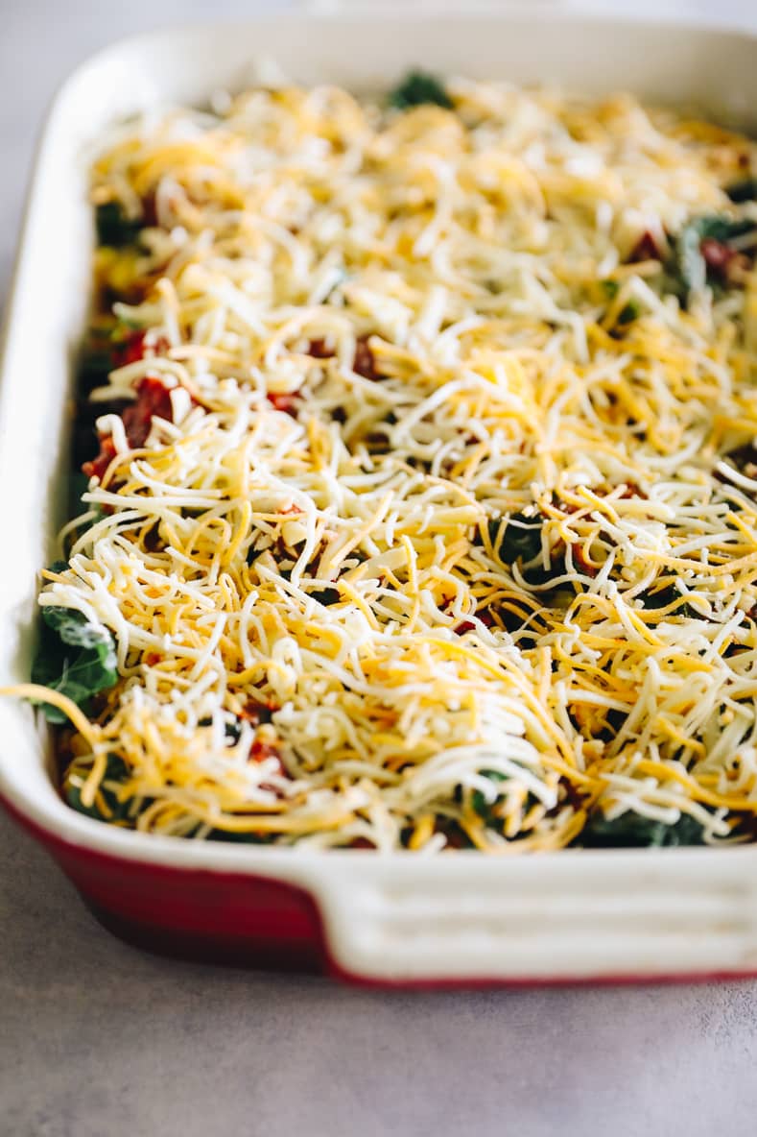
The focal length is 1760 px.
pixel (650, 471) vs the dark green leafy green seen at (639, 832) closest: dark green leafy green seen at (639, 832)
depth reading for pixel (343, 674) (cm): 57.6
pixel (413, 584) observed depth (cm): 60.8
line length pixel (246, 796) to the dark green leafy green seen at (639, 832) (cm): 12.2
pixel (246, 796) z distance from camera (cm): 54.0
